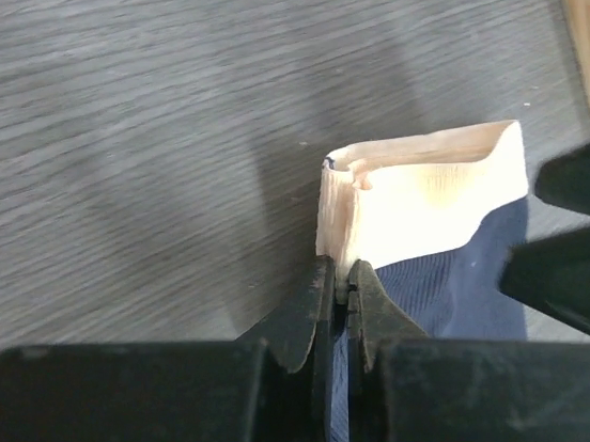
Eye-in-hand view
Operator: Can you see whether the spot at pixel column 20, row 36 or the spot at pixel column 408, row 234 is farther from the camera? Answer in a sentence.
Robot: I'd go with the spot at pixel column 408, row 234.
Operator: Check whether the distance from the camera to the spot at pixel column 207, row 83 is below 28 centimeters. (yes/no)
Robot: yes
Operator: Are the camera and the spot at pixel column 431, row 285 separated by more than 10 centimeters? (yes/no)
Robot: yes
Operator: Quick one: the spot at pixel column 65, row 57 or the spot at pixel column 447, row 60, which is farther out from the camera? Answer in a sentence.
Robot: It would be the spot at pixel column 447, row 60.
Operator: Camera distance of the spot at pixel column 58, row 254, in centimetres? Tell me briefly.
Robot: Roughly 14.1 centimeters from the viewpoint.
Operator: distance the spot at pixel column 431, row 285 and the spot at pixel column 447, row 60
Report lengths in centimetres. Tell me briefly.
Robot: 10.2 centimeters
